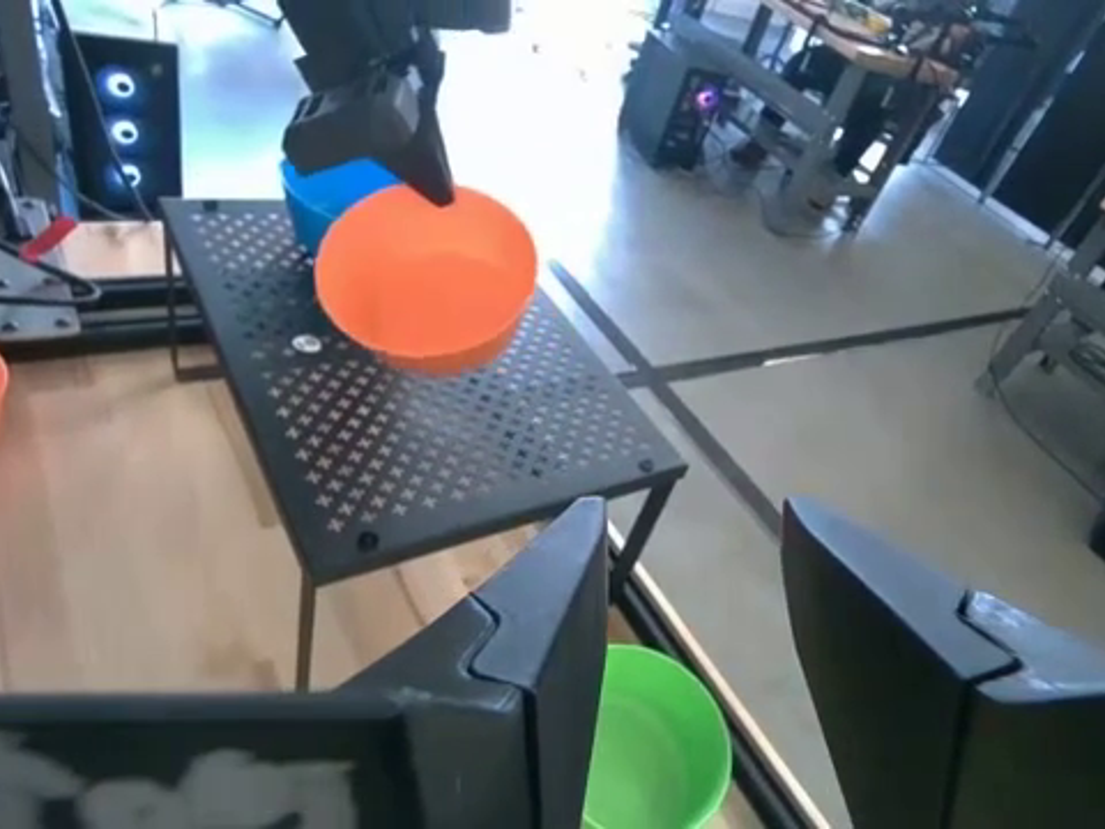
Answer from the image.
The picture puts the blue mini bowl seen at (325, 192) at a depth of 19.2 inches.
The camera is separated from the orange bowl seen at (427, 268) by 17.7 inches.
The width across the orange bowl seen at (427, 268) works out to 4.6 inches.
